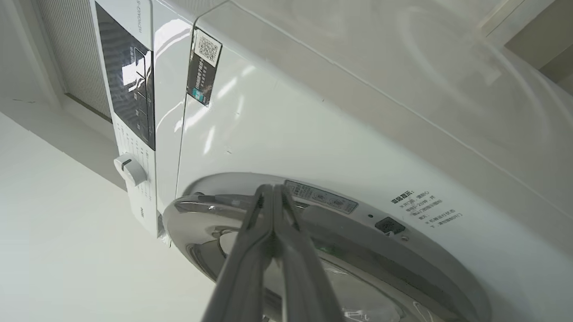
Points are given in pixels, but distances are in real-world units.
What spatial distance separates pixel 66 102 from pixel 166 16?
3.289 m

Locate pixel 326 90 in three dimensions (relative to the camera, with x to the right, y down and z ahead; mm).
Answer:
(30, -54, 198)

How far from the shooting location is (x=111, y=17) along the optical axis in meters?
0.226

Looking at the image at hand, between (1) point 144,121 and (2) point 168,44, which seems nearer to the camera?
(2) point 168,44

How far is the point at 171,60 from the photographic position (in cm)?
22.4

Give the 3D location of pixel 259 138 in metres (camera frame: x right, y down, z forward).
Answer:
(-0.025, -0.021, 0.238)

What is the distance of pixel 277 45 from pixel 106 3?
6.69 inches

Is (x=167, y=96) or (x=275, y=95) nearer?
(x=275, y=95)

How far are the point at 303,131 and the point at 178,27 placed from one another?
0.131 m

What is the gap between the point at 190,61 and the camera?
0.215m

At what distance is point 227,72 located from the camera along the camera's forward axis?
206 millimetres

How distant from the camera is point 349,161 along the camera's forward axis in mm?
216

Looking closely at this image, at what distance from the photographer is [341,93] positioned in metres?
0.203

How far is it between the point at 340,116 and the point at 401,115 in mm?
56

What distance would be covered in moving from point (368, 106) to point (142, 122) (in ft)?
0.873

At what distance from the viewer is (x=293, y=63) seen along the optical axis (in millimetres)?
200

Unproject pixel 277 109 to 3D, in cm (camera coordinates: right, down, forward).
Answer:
(-0.7, -4.2, 21.0)

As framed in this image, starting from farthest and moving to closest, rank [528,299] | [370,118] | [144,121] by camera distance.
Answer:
[144,121], [528,299], [370,118]

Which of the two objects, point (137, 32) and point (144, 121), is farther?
point (144, 121)

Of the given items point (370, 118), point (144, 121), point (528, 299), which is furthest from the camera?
point (144, 121)

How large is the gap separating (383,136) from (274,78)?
0.092 meters

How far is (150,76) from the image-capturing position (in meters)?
0.251

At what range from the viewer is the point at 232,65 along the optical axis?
0.654 feet
